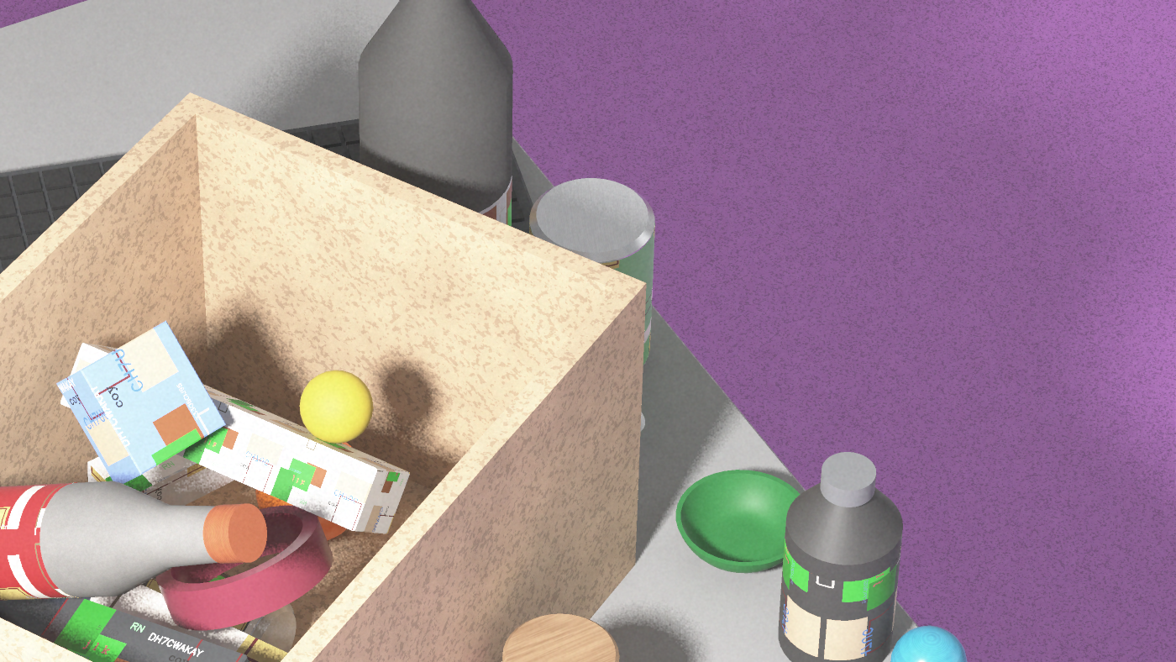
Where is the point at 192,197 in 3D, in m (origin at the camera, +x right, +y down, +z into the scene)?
(-0.226, -0.076, 2.609)

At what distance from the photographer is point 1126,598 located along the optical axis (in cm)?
348.7

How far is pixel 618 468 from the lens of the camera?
254.6 cm

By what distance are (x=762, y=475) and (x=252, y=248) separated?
0.323 metres

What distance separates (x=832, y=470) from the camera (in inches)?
98.40

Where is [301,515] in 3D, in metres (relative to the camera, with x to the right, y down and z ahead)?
(-0.155, 0.100, 2.470)

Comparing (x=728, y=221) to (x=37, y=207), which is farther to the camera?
(x=728, y=221)

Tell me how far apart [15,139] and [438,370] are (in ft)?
1.407

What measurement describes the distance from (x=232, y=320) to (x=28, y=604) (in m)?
0.264

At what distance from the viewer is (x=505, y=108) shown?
8.478 feet

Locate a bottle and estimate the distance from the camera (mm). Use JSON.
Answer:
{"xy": [112, 538], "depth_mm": 2338}

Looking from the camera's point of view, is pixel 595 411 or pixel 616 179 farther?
pixel 616 179

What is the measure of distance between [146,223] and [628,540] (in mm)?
328

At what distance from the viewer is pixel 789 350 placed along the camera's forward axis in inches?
144.92

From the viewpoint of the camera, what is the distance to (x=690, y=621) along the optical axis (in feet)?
8.517

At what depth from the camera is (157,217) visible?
2.579 meters

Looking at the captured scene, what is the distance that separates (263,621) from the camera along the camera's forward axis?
2.515 meters

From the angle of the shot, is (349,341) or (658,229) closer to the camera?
(349,341)
